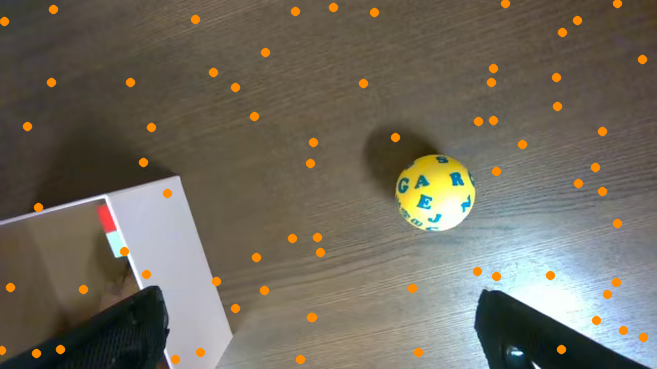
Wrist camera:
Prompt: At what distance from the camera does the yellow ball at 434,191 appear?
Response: I'd say 262 mm.

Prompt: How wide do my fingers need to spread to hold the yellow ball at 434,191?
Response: I'd estimate 64 mm.

